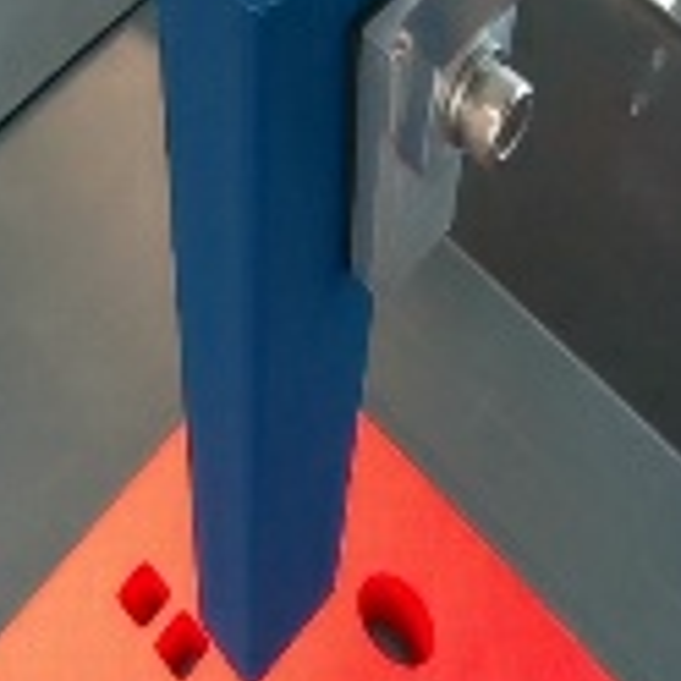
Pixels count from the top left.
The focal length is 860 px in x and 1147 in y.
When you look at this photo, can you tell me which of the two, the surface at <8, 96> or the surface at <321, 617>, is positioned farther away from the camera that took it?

the surface at <8, 96>

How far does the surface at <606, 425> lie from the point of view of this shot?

approx. 0.480 m

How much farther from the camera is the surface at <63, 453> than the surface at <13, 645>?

approx. 0.090 m

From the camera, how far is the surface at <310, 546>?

approx. 0.199 m

